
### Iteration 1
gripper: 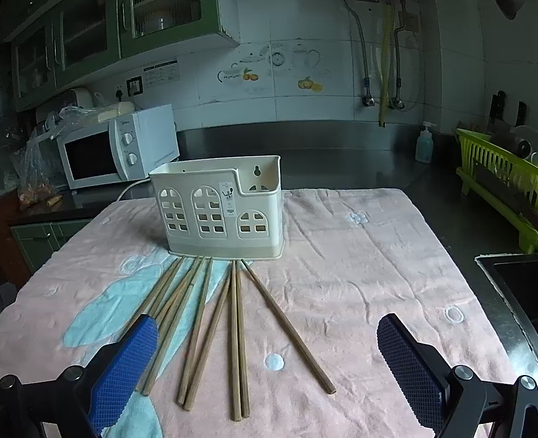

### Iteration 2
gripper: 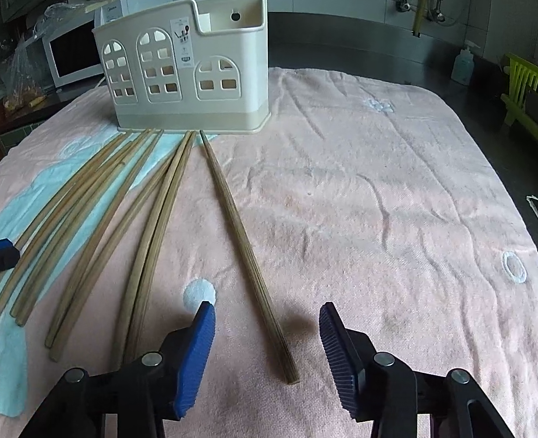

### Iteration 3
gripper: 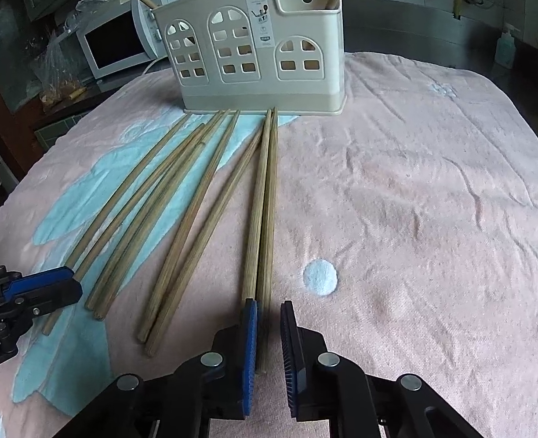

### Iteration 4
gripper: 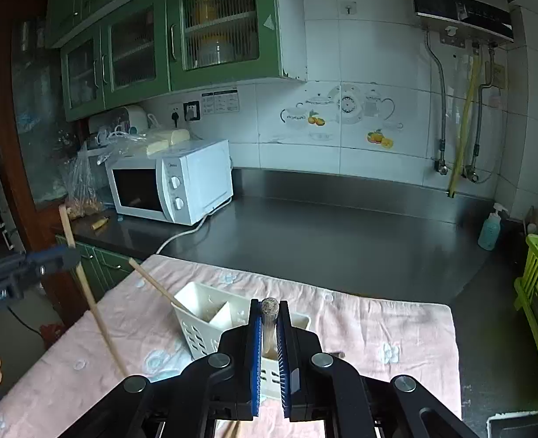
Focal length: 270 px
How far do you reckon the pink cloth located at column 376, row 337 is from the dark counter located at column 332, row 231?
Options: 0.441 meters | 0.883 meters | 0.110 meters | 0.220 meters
0.441 meters
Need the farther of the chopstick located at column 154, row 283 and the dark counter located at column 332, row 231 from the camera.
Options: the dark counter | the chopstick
the dark counter
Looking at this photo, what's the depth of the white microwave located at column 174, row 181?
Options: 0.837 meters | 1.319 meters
0.837 meters
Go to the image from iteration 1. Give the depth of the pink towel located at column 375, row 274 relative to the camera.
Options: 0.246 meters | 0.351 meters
0.351 meters
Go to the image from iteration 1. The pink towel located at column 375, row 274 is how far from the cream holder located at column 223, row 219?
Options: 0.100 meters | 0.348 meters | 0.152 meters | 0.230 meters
0.230 meters
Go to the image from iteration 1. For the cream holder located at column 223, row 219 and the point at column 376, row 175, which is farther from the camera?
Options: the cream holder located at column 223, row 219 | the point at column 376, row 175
the point at column 376, row 175
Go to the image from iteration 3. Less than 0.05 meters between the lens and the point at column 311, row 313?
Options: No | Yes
No
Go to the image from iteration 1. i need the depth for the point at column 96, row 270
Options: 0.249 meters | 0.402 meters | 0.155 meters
0.402 meters
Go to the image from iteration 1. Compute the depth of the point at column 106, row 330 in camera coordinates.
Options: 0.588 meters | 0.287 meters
0.287 meters
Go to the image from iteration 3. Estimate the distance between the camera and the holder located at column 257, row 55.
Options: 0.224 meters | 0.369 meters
0.224 meters
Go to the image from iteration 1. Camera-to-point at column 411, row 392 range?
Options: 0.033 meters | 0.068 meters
0.068 meters
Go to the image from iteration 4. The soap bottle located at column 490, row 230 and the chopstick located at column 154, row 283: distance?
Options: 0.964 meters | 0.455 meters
0.964 meters
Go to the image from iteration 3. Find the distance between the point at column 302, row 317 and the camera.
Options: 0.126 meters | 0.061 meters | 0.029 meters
0.126 meters
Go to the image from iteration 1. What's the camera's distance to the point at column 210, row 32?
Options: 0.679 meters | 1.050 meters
0.679 meters
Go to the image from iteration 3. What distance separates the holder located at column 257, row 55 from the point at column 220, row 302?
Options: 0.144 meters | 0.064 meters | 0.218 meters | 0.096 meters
0.218 meters
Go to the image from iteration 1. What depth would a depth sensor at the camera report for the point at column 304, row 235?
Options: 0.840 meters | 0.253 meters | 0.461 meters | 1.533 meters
0.461 meters
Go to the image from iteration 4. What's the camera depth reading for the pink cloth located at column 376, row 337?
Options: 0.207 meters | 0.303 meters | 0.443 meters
0.443 meters
